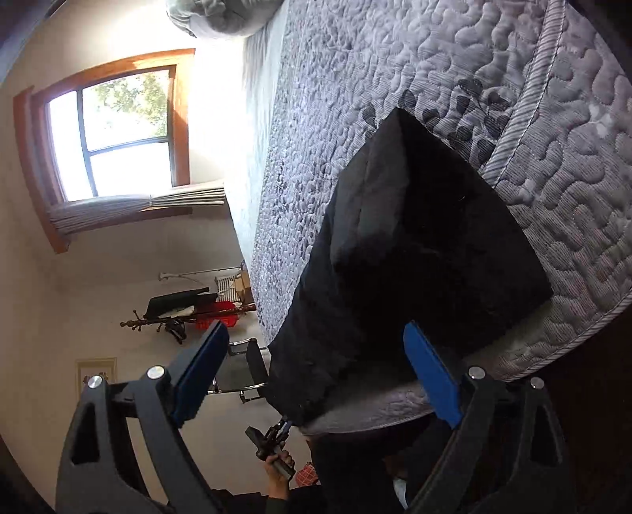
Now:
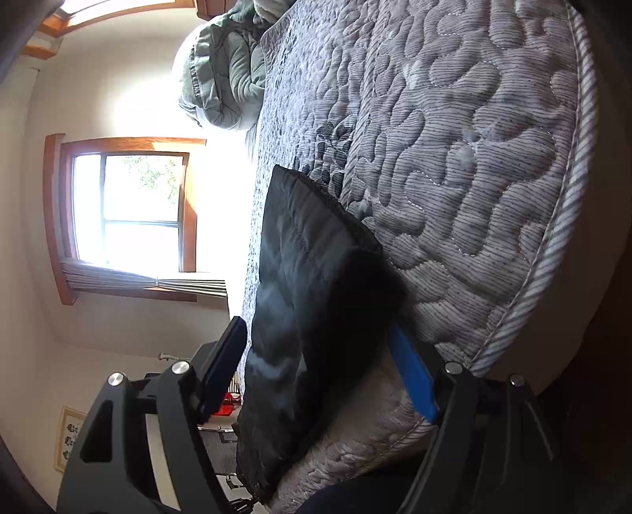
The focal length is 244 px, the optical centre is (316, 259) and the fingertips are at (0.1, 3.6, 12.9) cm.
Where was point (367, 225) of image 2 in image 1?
[521, 213]
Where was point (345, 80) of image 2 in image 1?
[503, 47]
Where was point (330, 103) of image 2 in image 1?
[480, 59]
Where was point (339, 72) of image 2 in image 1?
[495, 34]
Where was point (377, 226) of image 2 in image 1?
[538, 222]
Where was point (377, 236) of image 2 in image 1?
[535, 231]
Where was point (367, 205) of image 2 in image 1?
[529, 196]
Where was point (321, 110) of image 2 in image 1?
[465, 60]
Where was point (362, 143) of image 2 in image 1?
[527, 132]
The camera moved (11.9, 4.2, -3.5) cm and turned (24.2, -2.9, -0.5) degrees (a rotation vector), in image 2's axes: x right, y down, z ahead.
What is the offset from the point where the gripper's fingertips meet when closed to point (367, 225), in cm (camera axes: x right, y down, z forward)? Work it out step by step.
Same point in image 1: (521, 213)
Lens distortion: too large to triangulate
Depth ≈ 14.9 cm
Right of the camera = (x − centre x) × depth ÷ focal length = (367 − 316) × 14.9 ÷ 244 = 3.1 cm
Down from the camera = (y − centre y) × depth ÷ focal length = (225 − 259) × 14.9 ÷ 244 = -2.1 cm
Offset = (right, down, depth) − fingertips = (3.1, -2.1, 14.9) − (0.1, 3.6, 12.9) = (3.0, -5.7, 2.0) cm
Between the fingers? no
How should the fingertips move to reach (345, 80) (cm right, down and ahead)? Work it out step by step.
Same point in image 1: (503, 47)
Lens distortion: too large to triangulate
Depth ≈ 16.1 cm
Right of the camera ≈ 2.4 cm
Down from the camera ≈ -14.9 cm
Offset = (right, down, depth) − fingertips = (2.4, -14.9, 16.1) − (0.1, 3.6, 12.9) = (2.3, -18.5, 3.2) cm
Between the fingers? no
